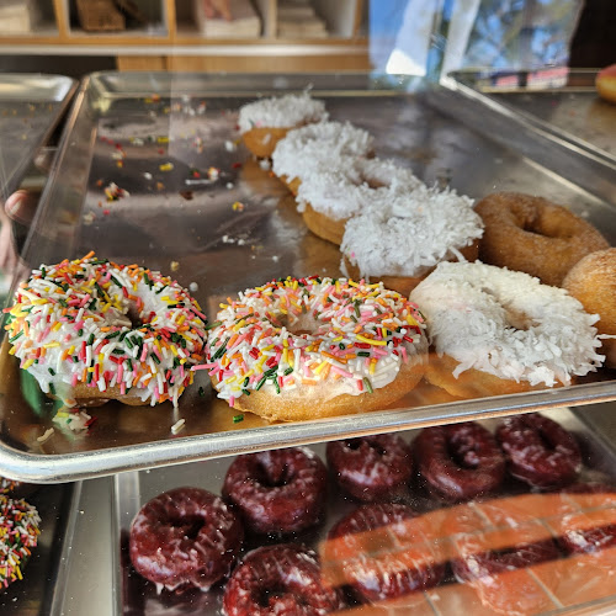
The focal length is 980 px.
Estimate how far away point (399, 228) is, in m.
0.615
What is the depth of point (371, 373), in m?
0.482
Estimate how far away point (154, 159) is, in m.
0.766
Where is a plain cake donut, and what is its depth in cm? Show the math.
Location: (535, 235)
Edges: (477, 212), (607, 247)
Size in the image = √((607 - 477)² + (247 - 212)²) = 135 px
True size ≈ 8.5 cm
Depth = focal length · true size / size in the image = 980 · 8.5 / 135 = 61.7 cm
